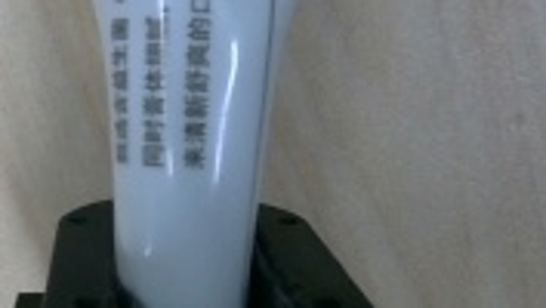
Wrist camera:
Can you see whether the tube seen at x=186, y=72 or the spot at x=81, y=63 is farther from the camera? Answer in a sentence.

Depth comparison of the tube seen at x=186, y=72 and the spot at x=81, y=63: the farther is the spot at x=81, y=63.

How far off is the spot at x=97, y=44 from whoever took this picture? I need it in cm. Answer in a sentence.

The camera is separated from the spot at x=97, y=44 by 9.9cm.

Compute the depth of the spot at x=195, y=272 in camera coordinates. I need it in cm. Answer in a sentence.

The estimated depth of the spot at x=195, y=272 from the camera is 7.2cm.

The spot at x=134, y=272 — depth? I need it in cm. Answer in a sentence.

The spot at x=134, y=272 has a depth from the camera of 7.3cm.

Tell me if the spot at x=220, y=232 is nearer to the camera than 4.6cm. (yes/no)

No

Work out how far the spot at x=1, y=214 is from the camera's viewpoint. I need it in cm. Answer in a sentence.

The estimated depth of the spot at x=1, y=214 from the camera is 9.9cm.

Depth estimate for the spot at x=473, y=50, please. I need it in cm. Answer in a sentence.

Relative to the camera, the spot at x=473, y=50 sits at a depth of 11.2cm.

Measure the tube seen at x=186, y=72 to the spot at x=134, y=272, straight line. I need it in cm. Answer in a sentence.

The vector from the tube seen at x=186, y=72 to the spot at x=134, y=272 has a length of 2.3cm.

